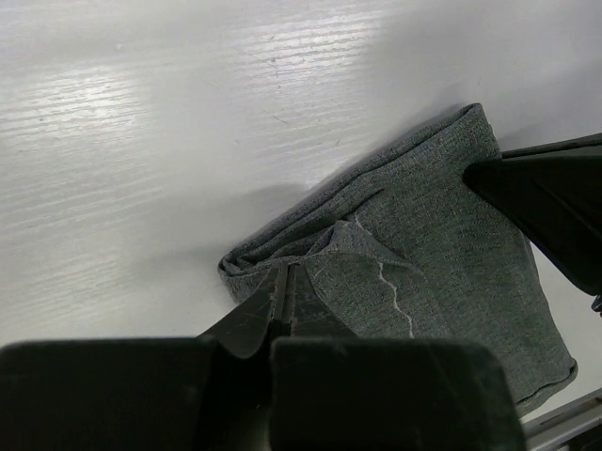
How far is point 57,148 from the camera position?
0.493 feet

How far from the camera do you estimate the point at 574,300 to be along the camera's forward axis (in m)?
0.28

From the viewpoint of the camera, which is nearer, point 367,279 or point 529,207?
point 529,207

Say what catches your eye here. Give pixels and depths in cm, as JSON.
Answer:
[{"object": "napkin", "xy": [443, 255], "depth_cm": 21.9}]

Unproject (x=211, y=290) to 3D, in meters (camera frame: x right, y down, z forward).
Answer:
(-0.048, 0.031, 0.191)

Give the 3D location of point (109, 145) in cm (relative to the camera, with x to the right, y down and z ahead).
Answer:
(-8.3, -3.6, 15.5)

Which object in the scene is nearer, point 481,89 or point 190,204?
point 190,204

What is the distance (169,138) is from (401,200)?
121 millimetres

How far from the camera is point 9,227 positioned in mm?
154

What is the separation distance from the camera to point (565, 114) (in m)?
0.22

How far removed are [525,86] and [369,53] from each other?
3.92 inches

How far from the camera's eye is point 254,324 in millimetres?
85

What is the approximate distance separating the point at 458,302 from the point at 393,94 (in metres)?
0.13

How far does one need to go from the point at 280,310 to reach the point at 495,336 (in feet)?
0.69

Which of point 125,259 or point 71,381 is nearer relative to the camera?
point 71,381

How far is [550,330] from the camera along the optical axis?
0.841 ft

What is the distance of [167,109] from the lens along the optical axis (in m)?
0.16

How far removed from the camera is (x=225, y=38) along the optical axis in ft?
0.51
